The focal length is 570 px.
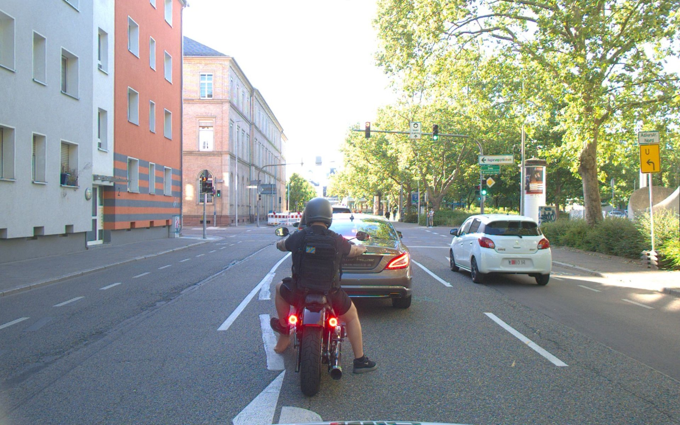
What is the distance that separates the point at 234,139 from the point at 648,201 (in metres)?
38.5

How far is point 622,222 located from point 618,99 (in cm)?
824

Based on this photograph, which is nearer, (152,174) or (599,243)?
(599,243)

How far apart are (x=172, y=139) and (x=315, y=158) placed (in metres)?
23.4

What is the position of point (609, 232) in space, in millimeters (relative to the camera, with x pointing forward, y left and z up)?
(18486, -8528, -739)

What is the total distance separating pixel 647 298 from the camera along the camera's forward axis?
1054cm

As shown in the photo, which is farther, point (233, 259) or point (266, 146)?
point (266, 146)

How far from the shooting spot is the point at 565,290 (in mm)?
11340

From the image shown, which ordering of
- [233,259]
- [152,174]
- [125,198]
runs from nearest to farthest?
[233,259] → [125,198] → [152,174]

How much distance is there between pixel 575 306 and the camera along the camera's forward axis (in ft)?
30.8

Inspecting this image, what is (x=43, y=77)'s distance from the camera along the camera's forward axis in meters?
16.6

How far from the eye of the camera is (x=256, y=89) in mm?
60215

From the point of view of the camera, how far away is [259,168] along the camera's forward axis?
213ft

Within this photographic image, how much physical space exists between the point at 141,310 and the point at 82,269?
6.43 m

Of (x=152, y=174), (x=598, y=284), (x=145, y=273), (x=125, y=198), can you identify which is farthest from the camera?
(x=152, y=174)

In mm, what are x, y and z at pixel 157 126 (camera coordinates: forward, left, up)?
(27086, 8891, 3740)

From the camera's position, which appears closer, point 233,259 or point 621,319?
point 621,319

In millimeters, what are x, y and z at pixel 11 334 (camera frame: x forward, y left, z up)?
(7253, 4232, -1517)

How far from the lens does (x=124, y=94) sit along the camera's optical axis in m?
22.8

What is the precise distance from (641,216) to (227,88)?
37.4 meters

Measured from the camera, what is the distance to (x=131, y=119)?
2451cm

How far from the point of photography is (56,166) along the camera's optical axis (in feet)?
56.6

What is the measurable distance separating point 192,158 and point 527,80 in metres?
31.0
